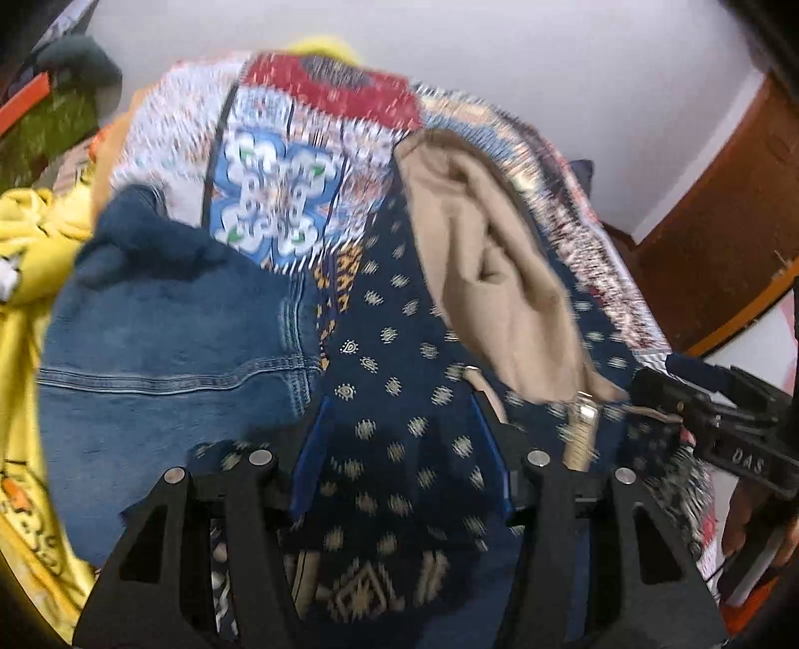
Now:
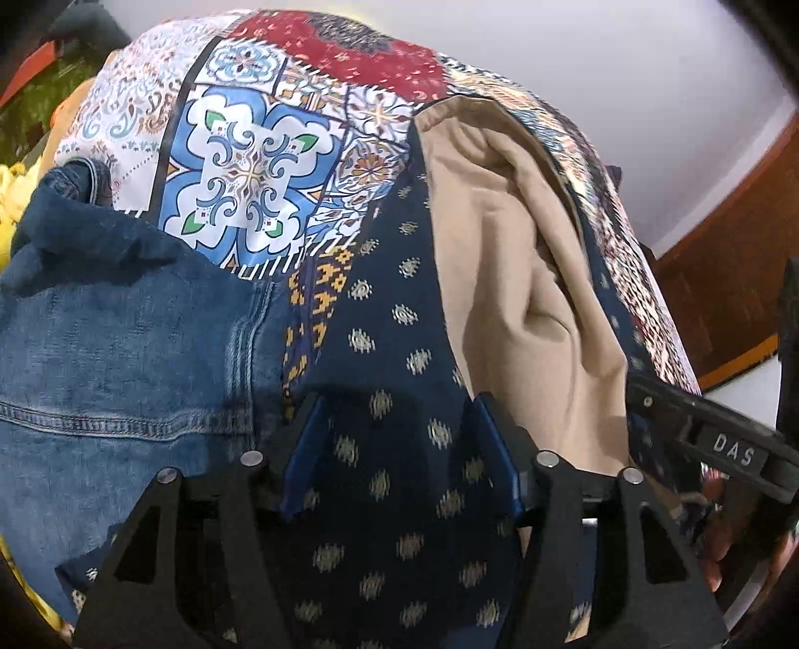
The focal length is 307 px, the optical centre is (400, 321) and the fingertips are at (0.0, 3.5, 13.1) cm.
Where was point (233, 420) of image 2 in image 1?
[289, 361]
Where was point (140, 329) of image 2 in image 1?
[204, 312]
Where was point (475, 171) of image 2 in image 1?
[440, 184]
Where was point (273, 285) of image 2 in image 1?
[304, 276]
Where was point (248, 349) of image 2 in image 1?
[294, 316]
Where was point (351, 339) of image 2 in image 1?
[367, 298]
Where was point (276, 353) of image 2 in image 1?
[312, 320]
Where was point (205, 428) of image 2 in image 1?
[269, 368]
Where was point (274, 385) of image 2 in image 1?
[315, 339]
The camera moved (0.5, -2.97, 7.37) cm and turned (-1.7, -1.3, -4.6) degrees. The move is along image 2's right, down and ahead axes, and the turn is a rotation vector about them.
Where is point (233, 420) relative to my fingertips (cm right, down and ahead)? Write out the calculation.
In image 1: (289, 361)
Lens distortion: too large to triangulate
Estimated depth ≈ 11.9 cm
Right of the camera ≈ -7.6 cm
Down from the camera ≈ 4.5 cm
From the fingertips = (right, down, depth) - fingertips = (-7.6, 4.5, 11.9) - (0.0, 3.5, 13.1) = (-7.6, 1.0, -1.2) cm
Is that point where the fingertips would close? no
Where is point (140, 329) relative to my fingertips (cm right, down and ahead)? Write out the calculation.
In image 1: (204, 312)
Lens distortion: too large to triangulate
Estimated depth ≈ 12.6 cm
Right of the camera ≈ -14.7 cm
Down from the camera ≈ 0.5 cm
From the fingertips = (right, down, depth) - fingertips = (-14.7, 0.5, 12.6) - (0.0, 3.5, 13.1) = (-14.7, -3.0, -0.5) cm
Is that point where the fingertips would close? no
